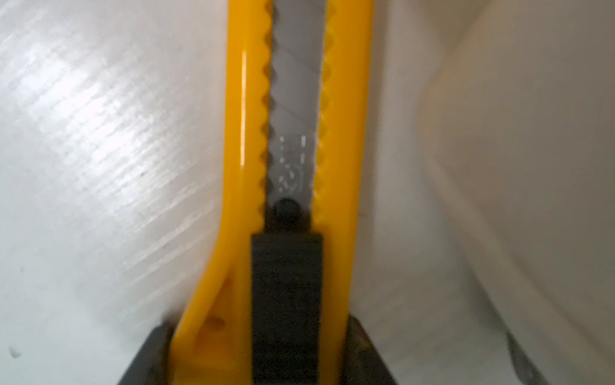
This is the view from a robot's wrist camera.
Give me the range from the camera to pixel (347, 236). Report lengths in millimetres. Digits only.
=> 83
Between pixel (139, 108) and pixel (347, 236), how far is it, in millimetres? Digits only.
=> 49
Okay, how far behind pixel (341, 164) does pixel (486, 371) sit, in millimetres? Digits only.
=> 36
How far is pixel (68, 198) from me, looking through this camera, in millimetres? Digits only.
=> 79
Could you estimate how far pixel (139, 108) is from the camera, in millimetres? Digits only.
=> 74
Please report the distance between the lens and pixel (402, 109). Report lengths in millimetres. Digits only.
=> 84
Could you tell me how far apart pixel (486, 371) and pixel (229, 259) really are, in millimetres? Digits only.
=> 73
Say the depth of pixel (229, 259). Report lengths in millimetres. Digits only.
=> 81
